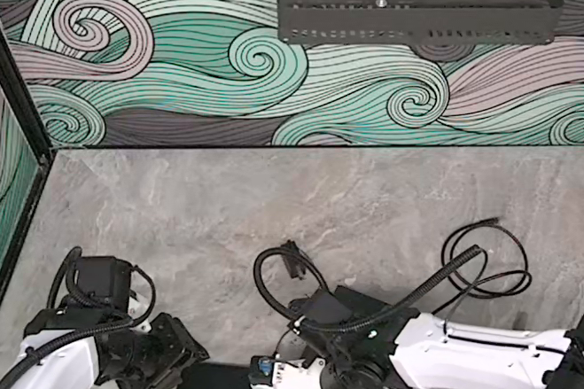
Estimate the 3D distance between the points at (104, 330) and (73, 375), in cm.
6.2
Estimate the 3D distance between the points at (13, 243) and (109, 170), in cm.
21.2
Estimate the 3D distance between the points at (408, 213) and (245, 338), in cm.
37.1
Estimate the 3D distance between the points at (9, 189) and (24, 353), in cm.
68.8
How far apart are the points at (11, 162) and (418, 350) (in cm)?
89.0
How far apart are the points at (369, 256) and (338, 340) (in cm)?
38.1
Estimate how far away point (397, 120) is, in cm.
126.2
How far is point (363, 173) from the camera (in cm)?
121.6
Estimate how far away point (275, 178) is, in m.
1.208
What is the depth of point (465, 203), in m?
1.169
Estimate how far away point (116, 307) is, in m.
0.722
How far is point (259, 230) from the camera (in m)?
1.128
